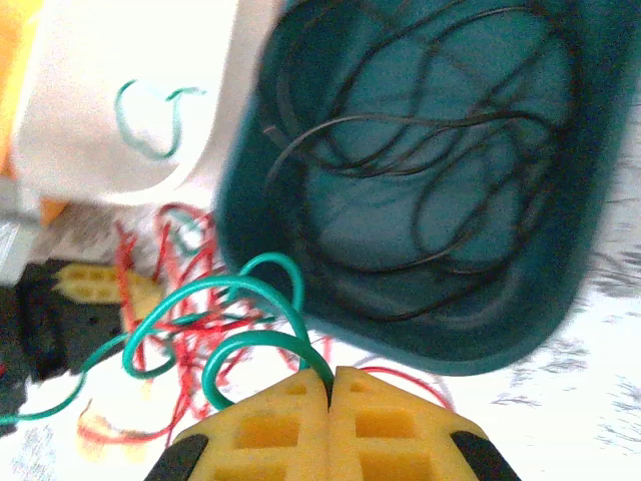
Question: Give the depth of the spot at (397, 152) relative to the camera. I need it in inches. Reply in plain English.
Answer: In this image, the depth of the spot at (397, 152) is roughly 9.2 in.

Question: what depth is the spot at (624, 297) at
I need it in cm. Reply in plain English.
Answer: From the viewpoint of this photo, the spot at (624, 297) is 18.3 cm away.

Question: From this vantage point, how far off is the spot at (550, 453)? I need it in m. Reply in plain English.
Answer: Measured from the camera, the spot at (550, 453) is 0.183 m away.

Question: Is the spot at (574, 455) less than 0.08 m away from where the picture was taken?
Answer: no

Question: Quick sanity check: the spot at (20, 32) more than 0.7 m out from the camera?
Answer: no

